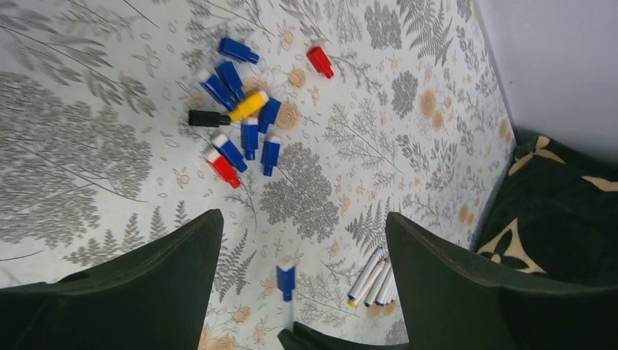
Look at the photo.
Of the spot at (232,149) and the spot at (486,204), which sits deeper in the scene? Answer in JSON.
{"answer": "spot at (486,204)"}
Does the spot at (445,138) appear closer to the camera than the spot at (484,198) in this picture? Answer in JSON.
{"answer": true}
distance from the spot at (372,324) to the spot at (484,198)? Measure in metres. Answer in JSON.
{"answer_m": 0.371}
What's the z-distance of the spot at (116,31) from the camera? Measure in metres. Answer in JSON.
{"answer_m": 0.216}
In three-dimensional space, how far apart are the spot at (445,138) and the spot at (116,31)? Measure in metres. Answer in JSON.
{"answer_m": 0.468}
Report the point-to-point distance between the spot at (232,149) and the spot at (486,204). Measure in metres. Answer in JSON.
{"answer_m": 0.605}
